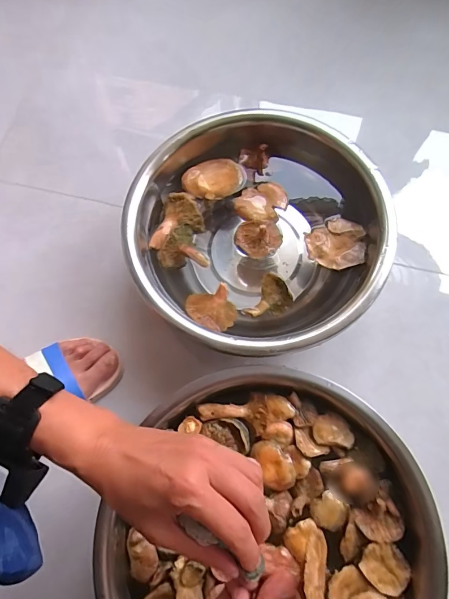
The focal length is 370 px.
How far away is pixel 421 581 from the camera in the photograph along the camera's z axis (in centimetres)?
37.2

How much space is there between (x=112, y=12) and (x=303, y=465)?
2.716 feet

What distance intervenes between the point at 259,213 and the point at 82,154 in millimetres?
356

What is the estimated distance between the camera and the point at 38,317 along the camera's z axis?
570 millimetres

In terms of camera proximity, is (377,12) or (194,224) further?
(377,12)

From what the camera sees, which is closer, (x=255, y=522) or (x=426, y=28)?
(x=255, y=522)

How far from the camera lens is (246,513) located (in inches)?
10.19

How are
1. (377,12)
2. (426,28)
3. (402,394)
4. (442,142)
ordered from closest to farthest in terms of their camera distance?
(402,394), (377,12), (426,28), (442,142)

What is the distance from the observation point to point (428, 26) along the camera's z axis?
2.997 ft

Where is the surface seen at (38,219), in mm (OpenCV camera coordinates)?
(-303, -130, 603)

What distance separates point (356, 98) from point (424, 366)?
2.835ft

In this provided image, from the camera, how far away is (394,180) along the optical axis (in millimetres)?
1367

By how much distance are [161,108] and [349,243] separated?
0.435 meters

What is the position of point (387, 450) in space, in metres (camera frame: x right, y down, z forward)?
(0.175, 0.162, 0.397)

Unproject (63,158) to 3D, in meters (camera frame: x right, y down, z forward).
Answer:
(-0.282, -0.247, 0.648)

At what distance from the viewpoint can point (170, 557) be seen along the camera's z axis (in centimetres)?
38.8

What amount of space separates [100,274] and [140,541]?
0.363 metres

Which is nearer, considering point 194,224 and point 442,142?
point 194,224

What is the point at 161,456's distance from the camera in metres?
0.269

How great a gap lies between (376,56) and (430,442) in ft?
3.087

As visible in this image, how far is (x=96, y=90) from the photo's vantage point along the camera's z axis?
66.8cm

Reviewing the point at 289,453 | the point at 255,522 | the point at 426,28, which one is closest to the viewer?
the point at 255,522

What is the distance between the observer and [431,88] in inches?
42.35
